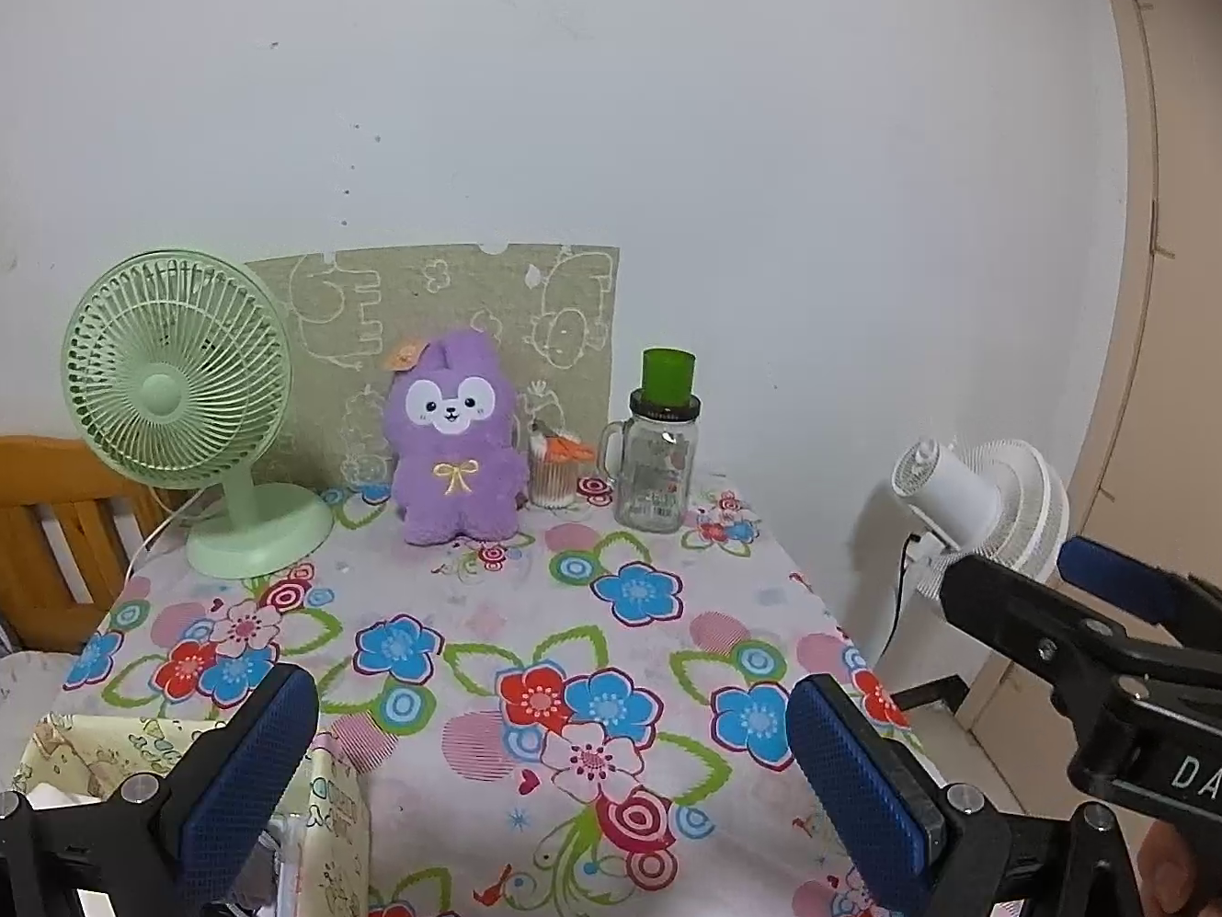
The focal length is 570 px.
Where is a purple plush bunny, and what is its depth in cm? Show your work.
Location: (448, 415)
Edge pixels: (392, 445), (511, 431)
Size in pixels = √((511 − 392)² + (445 − 431)²) = 120 px
Actual size ≈ 12.4 cm
Depth = focal length × actual size / size in pixels = 570 × 12.4 / 120 = 58.9 cm
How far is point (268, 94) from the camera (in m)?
0.43
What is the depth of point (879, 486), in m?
0.80
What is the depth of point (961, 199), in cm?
57.4
